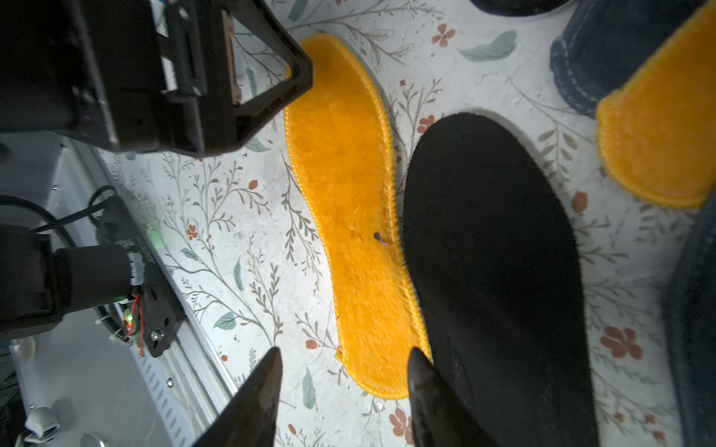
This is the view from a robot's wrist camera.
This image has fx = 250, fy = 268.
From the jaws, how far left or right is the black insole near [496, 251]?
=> Right: 0.077 m
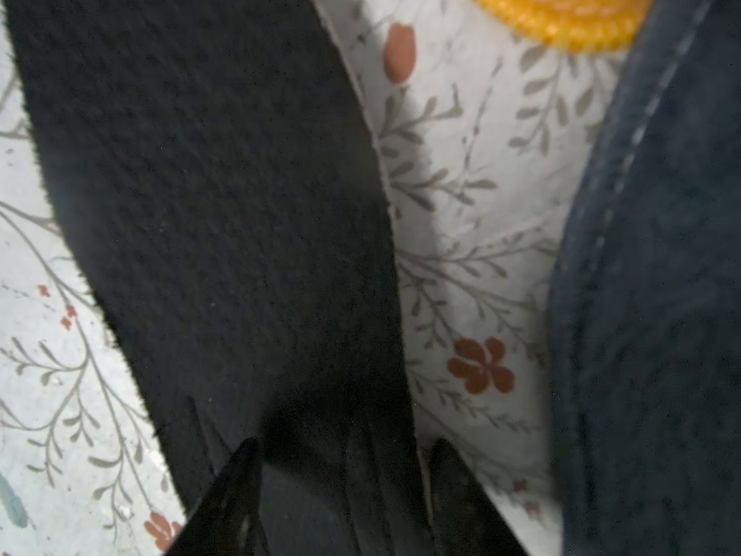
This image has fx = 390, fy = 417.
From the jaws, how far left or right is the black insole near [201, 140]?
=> Left: 0.031 m
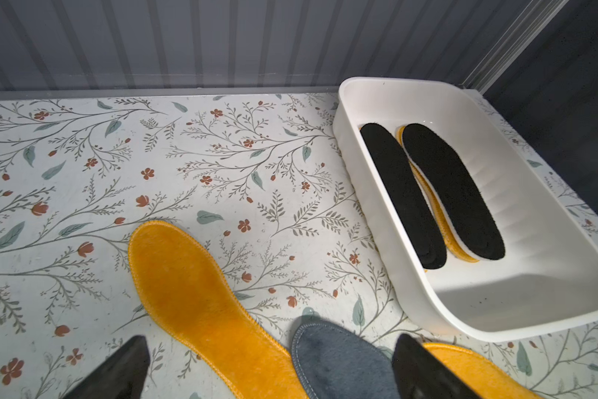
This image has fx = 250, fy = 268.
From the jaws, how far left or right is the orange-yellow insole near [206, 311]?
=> Left: 0.063 m
